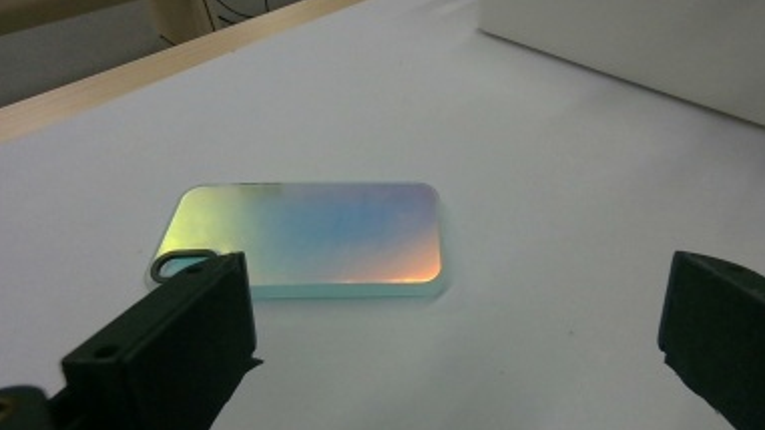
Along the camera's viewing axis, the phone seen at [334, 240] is 0.236 m out.
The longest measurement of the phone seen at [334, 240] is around 0.148 m.
